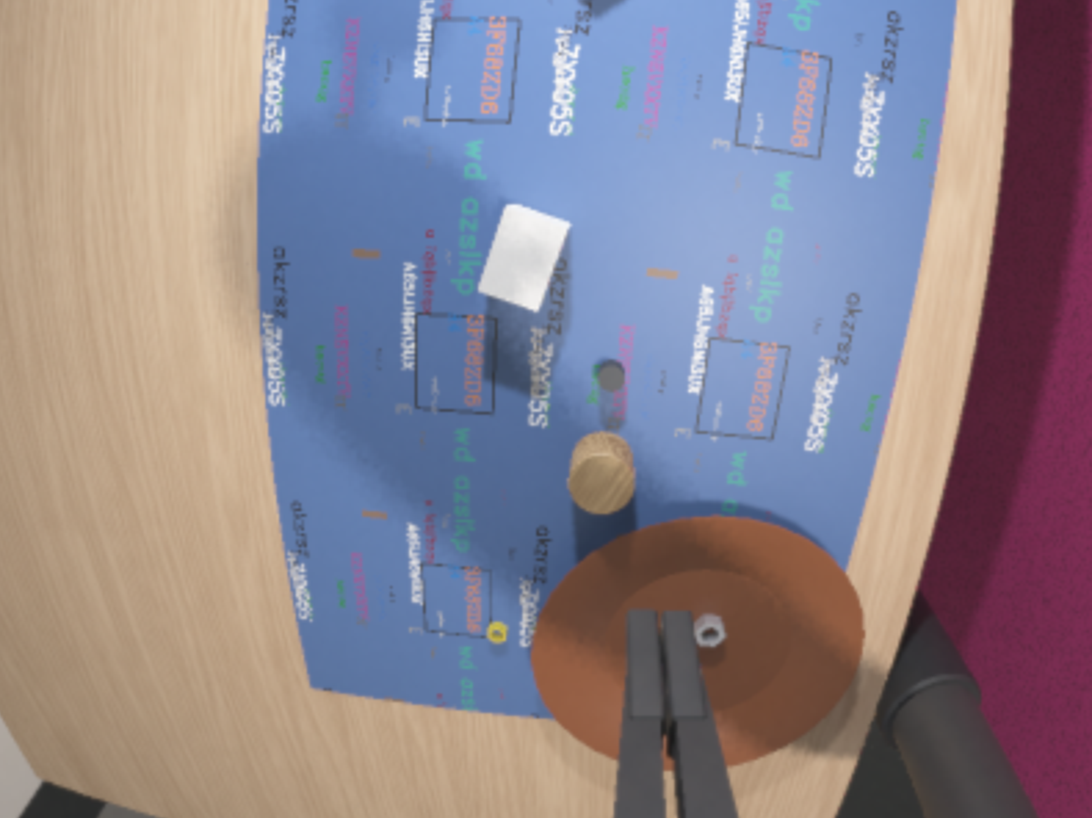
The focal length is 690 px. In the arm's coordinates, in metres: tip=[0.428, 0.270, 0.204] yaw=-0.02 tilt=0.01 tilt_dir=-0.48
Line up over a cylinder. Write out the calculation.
Cylinder: at (601, 473)
Spot straight below the gripper: (631, 325)
Offset right in the image ≈ -0.015 m
Offset up in the image ≈ -0.076 m
Image right, in the arm's axes = (cos(yaw), sin(yaw)) = (cos(-0.02), sin(-0.02)) = (1.000, -0.020)
Image up, in the arm's axes = (-sin(yaw), cos(yaw)) = (0.020, 1.000)
Move = offset right · image right + offset up · image up = -0.015 · (1.000, -0.020) + (-0.076) · (0.020, 1.000) = (-0.017, -0.076) m
Goal = tip + move = (0.428, 0.270) + (-0.017, -0.076) = (0.411, 0.194) m
Distance to move = √((-0.017)² + (-0.076)²) = 0.078 m
Lined up to begin with (within 0.02 m)? 0.078 ≥ 0.02, so no
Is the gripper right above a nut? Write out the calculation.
Nut: at (709, 636)
Spot straight below the gripper: (631, 325)
Offset right in the image ≈ 0.060 m
Offset up in the image ≈ -0.213 m
Image right, in the arm's axes = (cos(yaw), sin(yaw)) = (cos(-0.02), sin(-0.02)) = (1.000, -0.020)
Image up, in the arm's axes = (-sin(yaw), cos(yaw)) = (0.020, 1.000)
Move = offset right · image right + offset up · image up = 0.060 · (1.000, -0.020) + (-0.213) · (0.020, 1.000) = (0.056, -0.214) m
Goal = tip + move = (0.428, 0.270) + (0.056, -0.214) = (0.484, 0.056) m
Distance to move = √(0.056² + (-0.214)²) = 0.221 m
Lined up (within 0.02 m)? 0.221 ≥ 0.02, so no
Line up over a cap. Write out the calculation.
Cap: at (612, 377)
Spot straight below the gripper: (631, 325)
Offset right in the image ≈ -0.009 m
Offset up in the image ≈ -0.027 m
Image right, in the arm's axes = (cos(yaw), sin(yaw)) = (cos(-0.02), sin(-0.02)) = (1.000, -0.020)
Image up, in the arm's axes = (-sin(yaw), cos(yaw)) = (0.020, 1.000)
Move = offset right · image right + offset up · image up = -0.009 · (1.000, -0.020) + (-0.027) · (0.020, 1.000) = (-0.010, -0.027) m
Goal = tip + move = (0.428, 0.270) + (-0.010, -0.027) = (0.418, 0.243) m
Distance to move = √((-0.010)² + (-0.027)²) = 0.029 m
Lined up to begin with (within 0.02 m)? 0.029 ≥ 0.02, so no
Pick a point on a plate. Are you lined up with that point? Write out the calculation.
Plate: at (756, 659)
Spot straight below the gripper: (631, 325)
Offset right in the image ≈ 0.098 m
Offset up in the image ≈ -0.238 m
Image right, in the arm's axes = (cos(yaw), sin(yaw)) = (cos(-0.02), sin(-0.02)) = (1.000, -0.020)
Image up, in the arm's axes = (-sin(yaw), cos(yaw)) = (0.020, 1.000)
Move = offset right · image right + offset up · image up = 0.098 · (1.000, -0.020) + (-0.238) · (0.020, 1.000) = (0.093, -0.240) m
Goal = tip + move = (0.428, 0.270) + (0.093, -0.240) = (0.521, 0.030) m
Distance to move = √(0.093² + (-0.240)²) = 0.257 m
Lined up (within 0.02 m)? 0.257 ≥ 0.02, so no
